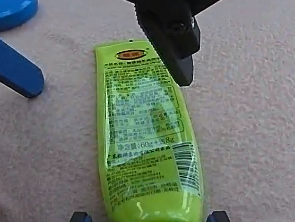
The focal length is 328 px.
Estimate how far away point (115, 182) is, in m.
0.124
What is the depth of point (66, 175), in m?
0.150
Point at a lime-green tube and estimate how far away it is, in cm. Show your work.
Position in the image: (146, 129)
Endpoints: (99, 177), (200, 162)
Apparent span = √((200 - 99)² + (177 - 162)²) = 102 px
Physical span ≈ 4.1 cm
Distance = focal length × physical span / apparent span = 328 × 4.1 / 102 = 13.2 cm
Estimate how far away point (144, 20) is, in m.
0.102
